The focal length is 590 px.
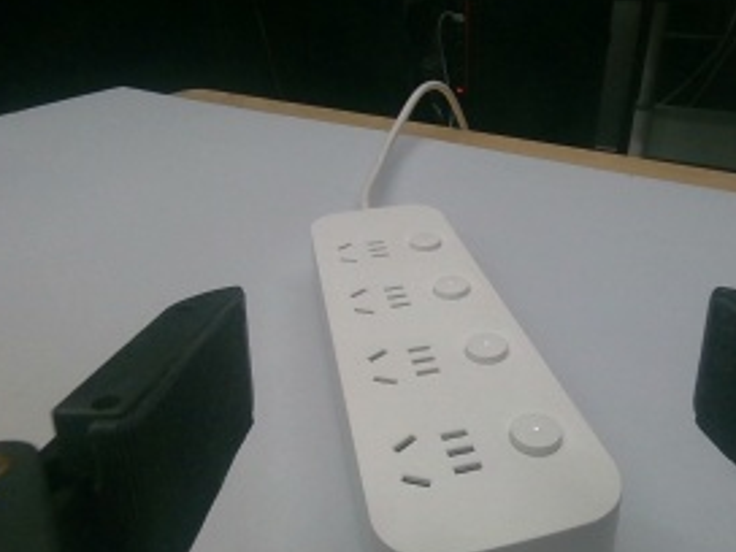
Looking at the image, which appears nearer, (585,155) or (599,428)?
(599,428)

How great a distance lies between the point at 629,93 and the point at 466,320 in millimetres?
1923

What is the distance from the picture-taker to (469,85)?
2185 mm

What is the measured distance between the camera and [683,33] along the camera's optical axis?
62.72 inches

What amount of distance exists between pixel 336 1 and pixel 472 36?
2.659 feet

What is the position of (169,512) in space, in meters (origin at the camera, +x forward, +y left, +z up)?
(0.072, 0.024, -0.028)

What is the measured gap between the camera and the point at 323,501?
186mm

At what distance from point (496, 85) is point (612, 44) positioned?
0.433 metres

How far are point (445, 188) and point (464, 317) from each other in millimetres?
210

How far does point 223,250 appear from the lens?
34.2 cm

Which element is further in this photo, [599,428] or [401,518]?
[599,428]

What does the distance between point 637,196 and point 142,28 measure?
972mm

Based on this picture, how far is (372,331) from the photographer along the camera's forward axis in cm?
21.3

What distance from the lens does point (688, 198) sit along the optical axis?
1.235 ft

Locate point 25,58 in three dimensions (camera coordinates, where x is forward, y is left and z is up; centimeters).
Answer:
(90.6, 50.5, 32.3)

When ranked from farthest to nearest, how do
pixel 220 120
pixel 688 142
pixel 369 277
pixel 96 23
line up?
pixel 688 142
pixel 96 23
pixel 220 120
pixel 369 277

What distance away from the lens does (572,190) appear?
39.5cm

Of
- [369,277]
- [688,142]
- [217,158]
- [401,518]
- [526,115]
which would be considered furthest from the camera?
[526,115]

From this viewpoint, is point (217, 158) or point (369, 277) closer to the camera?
point (369, 277)

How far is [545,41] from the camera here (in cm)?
197.0

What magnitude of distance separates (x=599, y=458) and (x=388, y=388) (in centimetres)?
6.5

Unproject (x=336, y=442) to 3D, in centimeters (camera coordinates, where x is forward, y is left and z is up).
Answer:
(20.8, 1.1, -5.9)

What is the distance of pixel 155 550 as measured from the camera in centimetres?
6.8
